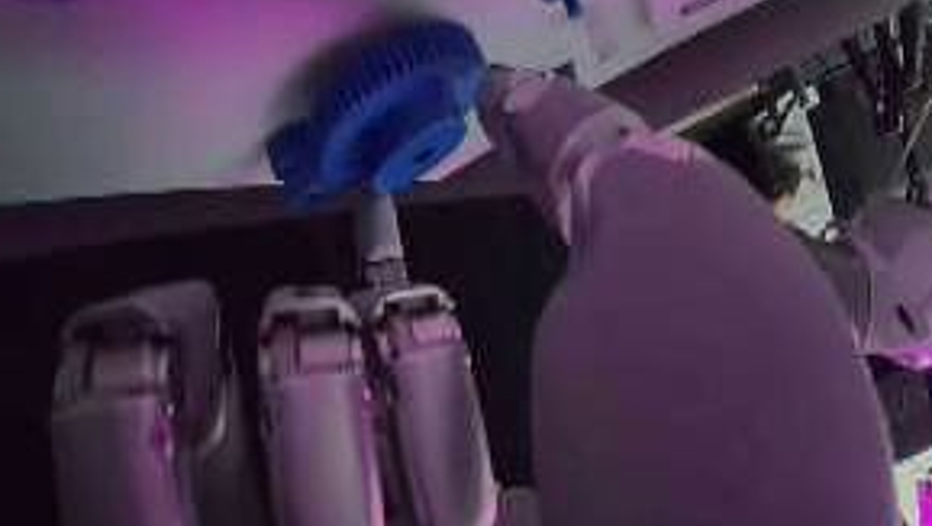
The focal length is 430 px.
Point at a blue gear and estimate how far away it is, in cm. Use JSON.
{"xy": [395, 108], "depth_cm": 12.2}
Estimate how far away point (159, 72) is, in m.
0.079
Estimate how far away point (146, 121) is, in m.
0.090
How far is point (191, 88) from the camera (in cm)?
9.2
